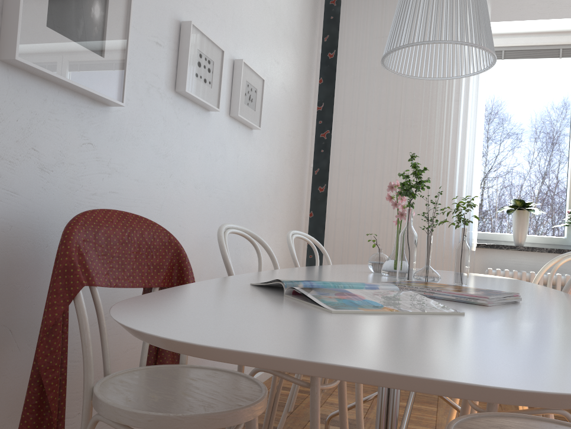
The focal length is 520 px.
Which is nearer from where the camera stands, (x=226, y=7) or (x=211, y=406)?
(x=211, y=406)

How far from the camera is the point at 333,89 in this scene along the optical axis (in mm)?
3914

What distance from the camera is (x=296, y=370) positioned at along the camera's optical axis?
514 mm

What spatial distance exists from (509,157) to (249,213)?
206 centimetres

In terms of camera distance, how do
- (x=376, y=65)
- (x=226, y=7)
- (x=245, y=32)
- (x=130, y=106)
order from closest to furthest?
(x=130, y=106), (x=226, y=7), (x=245, y=32), (x=376, y=65)

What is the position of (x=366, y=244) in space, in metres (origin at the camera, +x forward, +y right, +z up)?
(3.68, 0.57, -0.21)

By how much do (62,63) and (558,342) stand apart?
4.28ft

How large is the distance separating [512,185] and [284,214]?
1669 millimetres

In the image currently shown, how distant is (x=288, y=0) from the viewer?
3.25 metres

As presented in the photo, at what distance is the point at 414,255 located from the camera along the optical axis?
167cm

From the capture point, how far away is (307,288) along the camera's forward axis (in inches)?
38.3

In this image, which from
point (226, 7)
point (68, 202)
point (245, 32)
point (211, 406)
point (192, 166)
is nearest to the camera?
point (211, 406)

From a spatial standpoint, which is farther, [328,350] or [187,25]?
[187,25]

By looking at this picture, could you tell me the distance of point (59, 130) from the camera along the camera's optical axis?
4.77ft

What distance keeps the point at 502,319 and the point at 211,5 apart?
1.88 metres

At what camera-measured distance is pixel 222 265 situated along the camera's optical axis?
2531mm

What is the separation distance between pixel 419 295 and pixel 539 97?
10.6 ft

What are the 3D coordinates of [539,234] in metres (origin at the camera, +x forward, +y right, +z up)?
(3.65, 1.78, -0.14)

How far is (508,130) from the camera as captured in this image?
375 cm

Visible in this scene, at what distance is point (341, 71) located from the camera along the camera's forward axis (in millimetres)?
3798

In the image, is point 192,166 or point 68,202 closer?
point 68,202

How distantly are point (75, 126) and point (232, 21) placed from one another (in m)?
1.23

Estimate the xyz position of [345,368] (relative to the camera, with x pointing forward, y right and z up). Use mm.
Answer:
(487, 56, -144)
